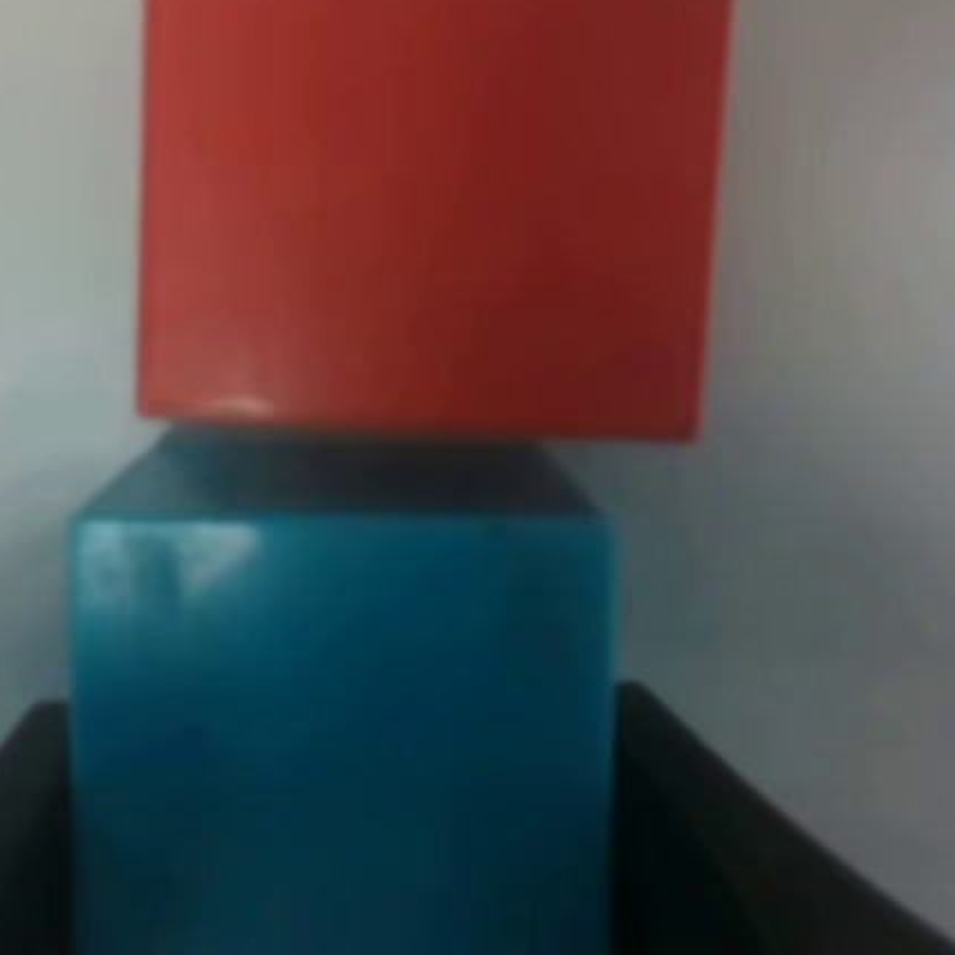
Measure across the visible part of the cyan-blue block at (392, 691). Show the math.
True size ≈ 4.1 cm
Opposite edges: (72, 691), (615, 691)
Apparent size = 615 − 72 = 543 px
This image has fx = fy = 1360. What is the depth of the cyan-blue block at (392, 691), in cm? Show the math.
Depth = focal length × true size / apparent size = 1360 × 4.1 / 543 = 10.3 cm
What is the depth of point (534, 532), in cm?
10.1
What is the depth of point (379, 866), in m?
0.105
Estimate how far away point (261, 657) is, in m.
0.104
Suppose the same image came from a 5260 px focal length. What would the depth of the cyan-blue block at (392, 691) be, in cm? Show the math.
Depth = focal length × true size / apparent size = 5260 × 4.1 / 543 = 39.7 cm
